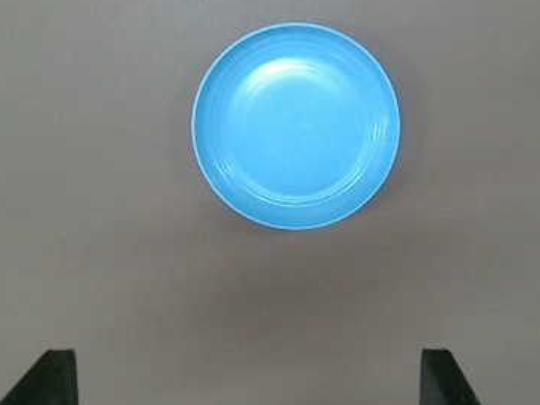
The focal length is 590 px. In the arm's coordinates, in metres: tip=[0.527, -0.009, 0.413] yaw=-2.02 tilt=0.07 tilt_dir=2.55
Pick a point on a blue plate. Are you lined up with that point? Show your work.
Blue plate: at (294, 112)
Going straight down, the gripper lands at: (281, 138)
Error right in the image ~ 0.012 m
Error up in the image ~ 0.026 m
Image right, in the arm's axes = (cos(yaw), sin(yaw)) = (cos(-2.02), sin(-2.02)) = (-0.434, -0.901)
Image up, in the arm's axes = (-sin(yaw), cos(yaw)) = (0.901, -0.434)
Move = error right * image right + error up * image up = 0.012 * (-0.434, -0.901) + 0.026 * (0.901, -0.434) = (0.018, -0.022) m
Goal = tip + move = (0.527, -0.009) + (0.018, -0.022) = (0.545, -0.031) m
Length of the move = sqrt(0.018**2 + (-0.022)**2) = 0.028 m
Lined up (within 0.02 m)? 0.028 >= 0.02, so no
